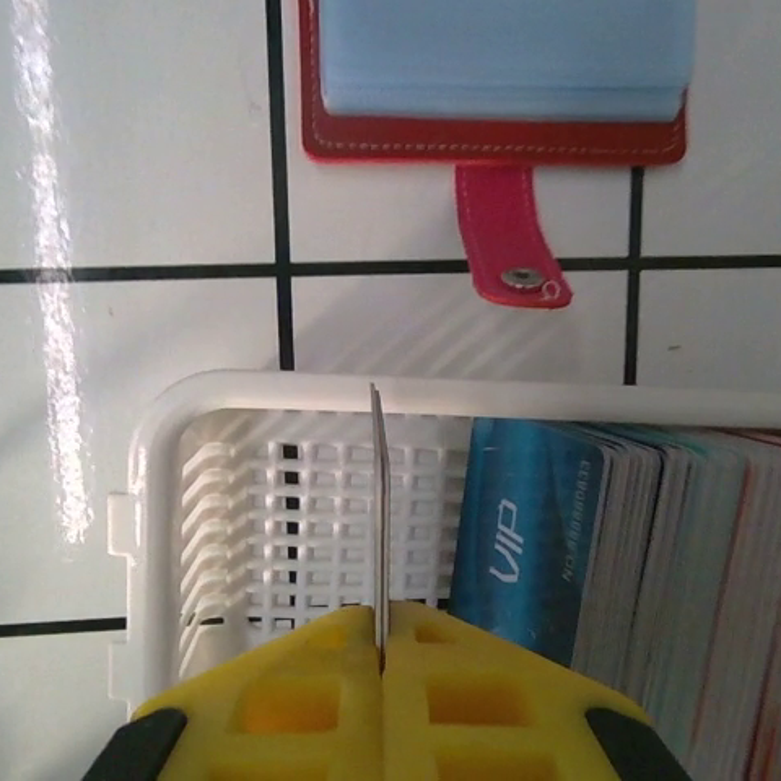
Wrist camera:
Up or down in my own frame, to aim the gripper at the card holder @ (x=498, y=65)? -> up
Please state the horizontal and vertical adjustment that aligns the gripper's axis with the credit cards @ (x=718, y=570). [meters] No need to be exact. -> right by 0.07 meters; down by 0.02 meters
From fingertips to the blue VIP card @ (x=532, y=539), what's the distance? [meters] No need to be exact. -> 0.07 meters
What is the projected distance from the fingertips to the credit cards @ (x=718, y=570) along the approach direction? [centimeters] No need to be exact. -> 4 centimeters
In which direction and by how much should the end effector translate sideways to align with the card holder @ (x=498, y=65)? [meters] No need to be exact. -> right by 0.03 meters
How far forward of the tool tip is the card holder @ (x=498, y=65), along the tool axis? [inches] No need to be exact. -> 4 inches
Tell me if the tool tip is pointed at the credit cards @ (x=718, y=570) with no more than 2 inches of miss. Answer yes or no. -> no
